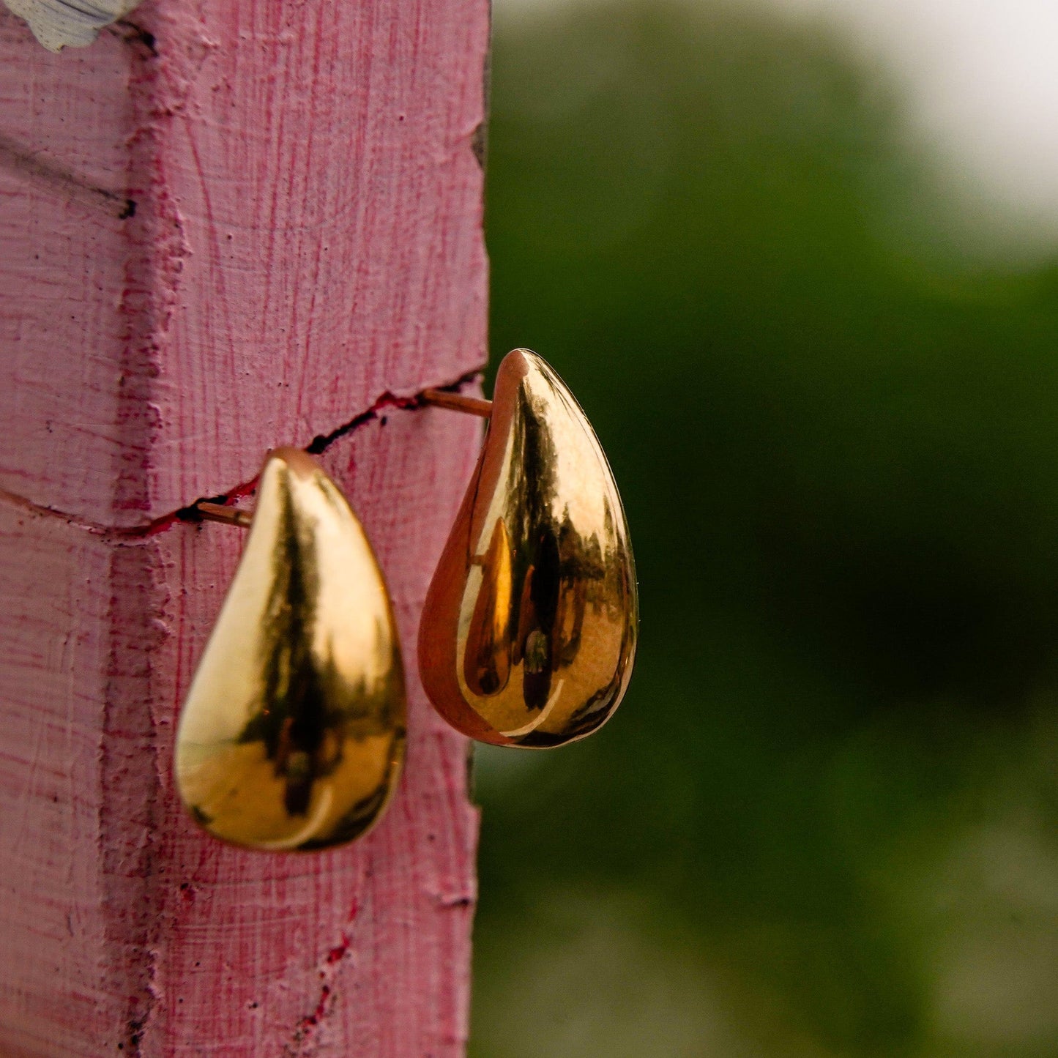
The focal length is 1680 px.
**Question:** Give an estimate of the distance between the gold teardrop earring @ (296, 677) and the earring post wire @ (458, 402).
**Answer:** 1.4 inches

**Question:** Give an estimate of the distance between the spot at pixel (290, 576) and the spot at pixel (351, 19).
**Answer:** 1.7 inches

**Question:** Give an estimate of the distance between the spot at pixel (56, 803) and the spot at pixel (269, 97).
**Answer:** 2.0 inches

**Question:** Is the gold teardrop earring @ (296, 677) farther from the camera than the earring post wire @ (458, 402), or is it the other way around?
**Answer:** The earring post wire

